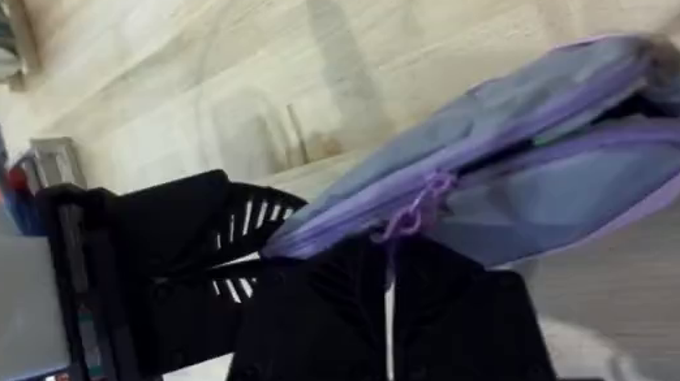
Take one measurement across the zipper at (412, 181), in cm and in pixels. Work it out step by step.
True size ≈ 17.5 cm
Opposite edges: (274, 255), (646, 59)
Size in pixels = √((646 − 274)² + (255 − 59)²) = 420 px
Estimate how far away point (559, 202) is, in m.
0.195
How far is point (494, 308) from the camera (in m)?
0.131
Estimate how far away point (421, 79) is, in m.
0.282
